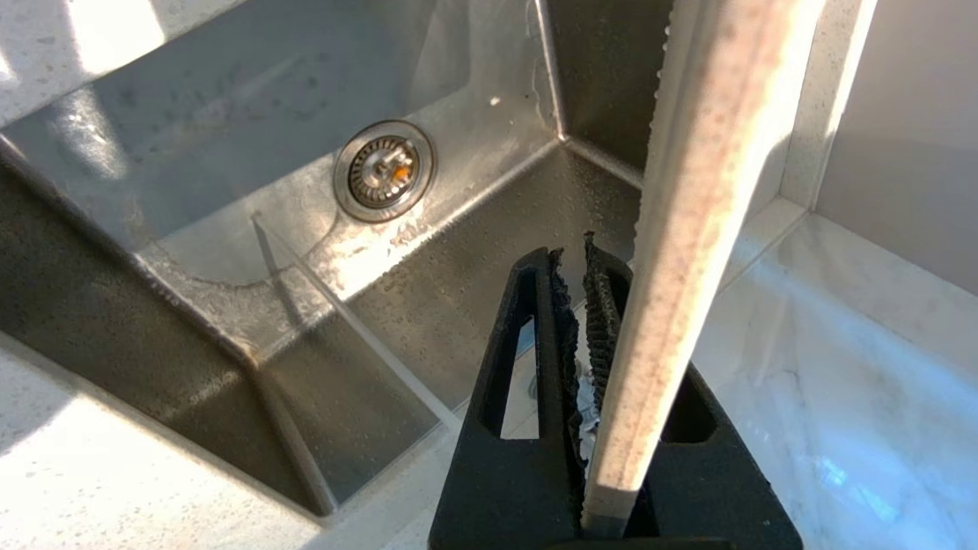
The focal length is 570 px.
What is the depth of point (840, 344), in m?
0.684
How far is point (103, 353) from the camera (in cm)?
34.5
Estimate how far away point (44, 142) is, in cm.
40.8
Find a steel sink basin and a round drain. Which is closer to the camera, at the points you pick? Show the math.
Steel sink basin: at (120, 266), depth ≈ 47.8 cm
Round drain: at (382, 169), depth ≈ 60.7 cm
Compare the depths: 47.8 < 60.7
Closer: steel sink basin
